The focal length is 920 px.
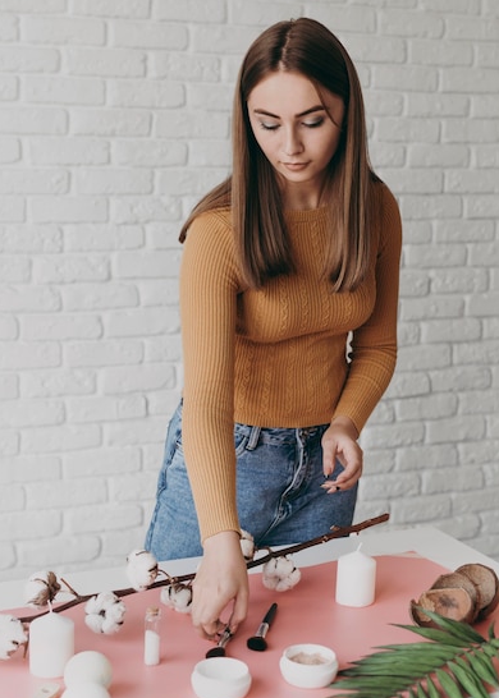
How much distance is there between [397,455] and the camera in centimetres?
300

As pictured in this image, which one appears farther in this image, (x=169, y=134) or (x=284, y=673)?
(x=169, y=134)

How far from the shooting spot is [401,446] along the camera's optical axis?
9.85ft

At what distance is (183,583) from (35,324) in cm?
133

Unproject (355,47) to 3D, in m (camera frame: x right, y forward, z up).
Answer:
(0.32, 2.74, 0.90)

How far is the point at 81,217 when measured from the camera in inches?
99.4

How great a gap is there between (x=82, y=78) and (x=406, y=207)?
1065 millimetres

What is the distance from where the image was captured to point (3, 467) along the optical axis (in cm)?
257

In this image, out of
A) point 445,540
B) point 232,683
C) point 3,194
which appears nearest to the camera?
point 232,683

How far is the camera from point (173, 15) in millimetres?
2533

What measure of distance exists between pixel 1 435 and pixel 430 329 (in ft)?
4.50

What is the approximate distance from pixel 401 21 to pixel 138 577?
6.83 ft

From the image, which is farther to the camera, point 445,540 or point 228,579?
point 445,540

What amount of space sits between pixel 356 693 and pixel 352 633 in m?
0.19

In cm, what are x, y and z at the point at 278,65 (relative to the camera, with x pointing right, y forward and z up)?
(5, 146, 45)

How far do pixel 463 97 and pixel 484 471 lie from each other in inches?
48.9

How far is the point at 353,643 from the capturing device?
1262 mm

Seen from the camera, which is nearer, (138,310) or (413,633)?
(413,633)

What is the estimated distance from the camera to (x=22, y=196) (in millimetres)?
2466

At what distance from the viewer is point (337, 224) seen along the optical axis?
1657mm

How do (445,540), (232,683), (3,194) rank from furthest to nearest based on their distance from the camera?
(3,194) → (445,540) → (232,683)

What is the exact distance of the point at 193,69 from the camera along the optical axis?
2574mm

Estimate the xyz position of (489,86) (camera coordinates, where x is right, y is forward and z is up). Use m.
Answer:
(0.77, 2.93, 0.84)
